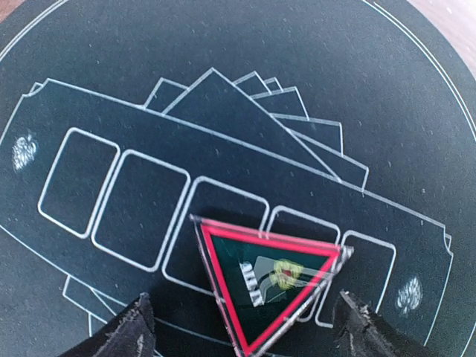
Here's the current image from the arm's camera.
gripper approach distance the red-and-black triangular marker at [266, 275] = 10 millimetres
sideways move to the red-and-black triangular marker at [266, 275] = right: 8 millimetres
